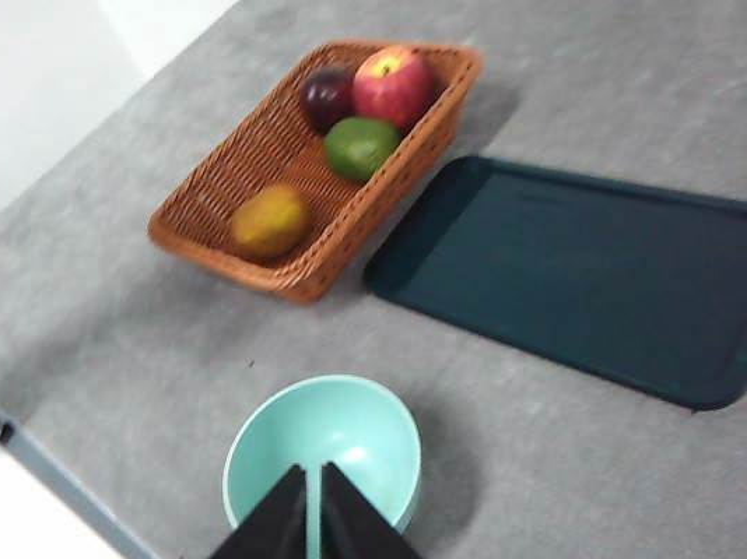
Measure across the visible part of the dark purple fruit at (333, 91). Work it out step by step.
Physical size: about 5.3 cm
Opposite edges: (304, 113), (351, 78)
Size in the image = sqrt((351 - 304)^2 + (113 - 78)^2) = 59 px
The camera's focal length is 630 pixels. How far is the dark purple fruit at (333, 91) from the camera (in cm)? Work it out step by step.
Distance = focal length * physical size / size in the image = 630 * 5.3 / 59 = 56.6 cm
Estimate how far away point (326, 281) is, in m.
0.505
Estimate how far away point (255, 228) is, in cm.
52.5
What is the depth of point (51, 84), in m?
1.398
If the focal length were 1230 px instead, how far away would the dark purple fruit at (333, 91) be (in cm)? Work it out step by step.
Distance = focal length * physical size / size in the image = 1230 * 5.3 / 59 = 110.5 cm
